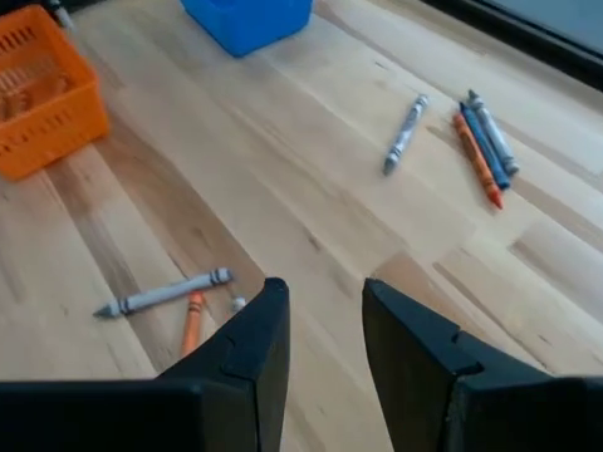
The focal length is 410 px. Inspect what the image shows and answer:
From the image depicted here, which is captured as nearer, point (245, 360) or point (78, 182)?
point (245, 360)

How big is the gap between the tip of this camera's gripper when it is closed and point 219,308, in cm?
16.6

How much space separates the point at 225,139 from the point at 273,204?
0.082 meters

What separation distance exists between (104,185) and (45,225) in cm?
5.3

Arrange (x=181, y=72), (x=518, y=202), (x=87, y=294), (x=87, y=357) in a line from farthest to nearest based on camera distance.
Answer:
(x=181, y=72), (x=518, y=202), (x=87, y=294), (x=87, y=357)

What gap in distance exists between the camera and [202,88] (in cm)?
38.1

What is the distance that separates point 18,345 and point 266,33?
33.8 centimetres

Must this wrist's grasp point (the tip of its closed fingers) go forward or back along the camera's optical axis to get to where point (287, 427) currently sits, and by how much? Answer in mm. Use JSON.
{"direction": "forward", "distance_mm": 110}

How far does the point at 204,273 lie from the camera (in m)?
0.274

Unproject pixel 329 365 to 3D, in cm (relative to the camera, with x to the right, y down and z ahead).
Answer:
(1.6, 8.2, 23.6)

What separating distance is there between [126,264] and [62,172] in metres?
0.117

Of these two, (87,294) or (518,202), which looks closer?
(87,294)

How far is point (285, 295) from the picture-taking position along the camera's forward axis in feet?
0.297

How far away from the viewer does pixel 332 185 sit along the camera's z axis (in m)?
0.309

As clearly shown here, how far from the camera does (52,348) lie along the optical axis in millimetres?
250

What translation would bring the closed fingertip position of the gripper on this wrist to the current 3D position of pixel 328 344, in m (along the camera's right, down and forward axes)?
(0.008, 0.052, 0.134)

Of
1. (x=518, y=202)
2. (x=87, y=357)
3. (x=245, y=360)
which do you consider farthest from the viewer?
(x=518, y=202)

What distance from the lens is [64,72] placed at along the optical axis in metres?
0.392

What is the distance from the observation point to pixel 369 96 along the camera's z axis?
360 millimetres

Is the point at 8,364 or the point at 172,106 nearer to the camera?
the point at 8,364

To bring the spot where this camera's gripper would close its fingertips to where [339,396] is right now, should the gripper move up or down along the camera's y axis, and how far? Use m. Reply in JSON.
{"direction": "down", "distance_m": 0.077}

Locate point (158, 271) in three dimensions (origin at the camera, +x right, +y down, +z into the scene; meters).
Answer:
(-0.098, 0.032, 0.276)

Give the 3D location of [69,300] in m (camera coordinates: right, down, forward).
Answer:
(-0.156, 0.050, 0.268)

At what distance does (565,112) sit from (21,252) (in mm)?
441

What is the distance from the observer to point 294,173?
0.317 metres

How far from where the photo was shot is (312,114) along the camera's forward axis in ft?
1.154

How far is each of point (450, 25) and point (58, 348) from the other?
0.443 meters
